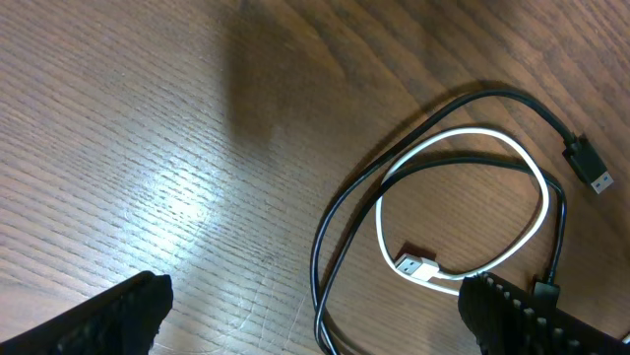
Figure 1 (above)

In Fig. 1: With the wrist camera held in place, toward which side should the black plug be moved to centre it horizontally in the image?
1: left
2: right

1

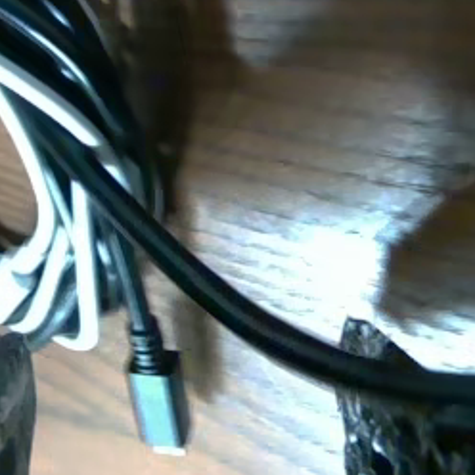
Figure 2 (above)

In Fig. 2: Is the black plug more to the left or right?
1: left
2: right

1

